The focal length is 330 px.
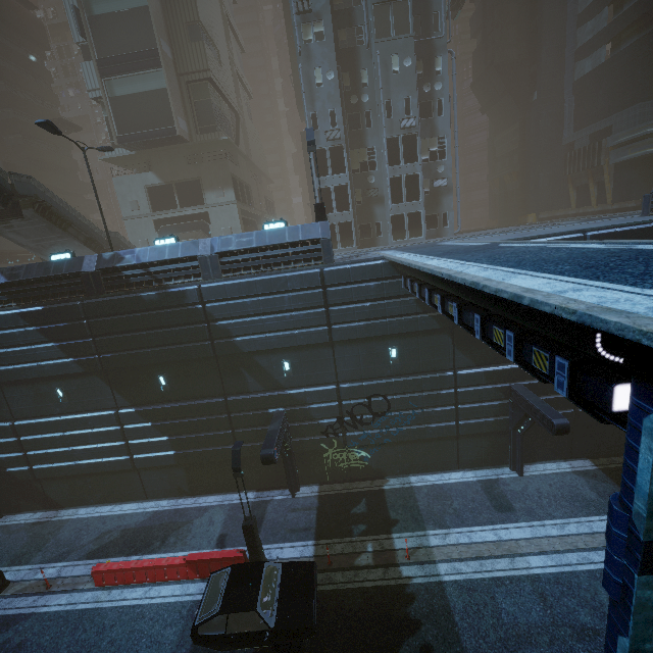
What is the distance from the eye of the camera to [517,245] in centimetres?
1121

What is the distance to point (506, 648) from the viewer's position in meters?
10.3

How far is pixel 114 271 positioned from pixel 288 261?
8705 millimetres

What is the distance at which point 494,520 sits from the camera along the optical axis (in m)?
14.8

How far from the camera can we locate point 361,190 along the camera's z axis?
29.0 metres

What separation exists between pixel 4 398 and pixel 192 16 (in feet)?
113

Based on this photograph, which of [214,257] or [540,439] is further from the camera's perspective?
[540,439]

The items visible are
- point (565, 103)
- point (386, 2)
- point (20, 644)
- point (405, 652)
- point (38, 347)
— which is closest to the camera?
point (405, 652)

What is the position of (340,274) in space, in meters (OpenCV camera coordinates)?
(0.65, -2.43, 15.39)

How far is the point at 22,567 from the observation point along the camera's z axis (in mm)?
15766

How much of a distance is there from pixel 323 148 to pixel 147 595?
1183 inches

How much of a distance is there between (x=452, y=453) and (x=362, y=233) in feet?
65.8

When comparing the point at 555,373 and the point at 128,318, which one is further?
the point at 128,318

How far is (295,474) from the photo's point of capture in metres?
17.9

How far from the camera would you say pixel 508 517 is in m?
14.8

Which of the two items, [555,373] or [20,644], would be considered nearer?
[555,373]

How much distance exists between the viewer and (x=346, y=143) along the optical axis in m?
28.1

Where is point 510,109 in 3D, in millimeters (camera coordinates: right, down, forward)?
(21611, -25442, 38312)

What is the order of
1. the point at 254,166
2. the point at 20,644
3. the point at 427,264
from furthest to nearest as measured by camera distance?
the point at 254,166 → the point at 20,644 → the point at 427,264

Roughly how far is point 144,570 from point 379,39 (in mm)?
36052

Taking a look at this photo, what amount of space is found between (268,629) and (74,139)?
8758cm

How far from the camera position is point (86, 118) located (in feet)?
212

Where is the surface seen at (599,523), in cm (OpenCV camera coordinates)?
(1165, 843, 1394)
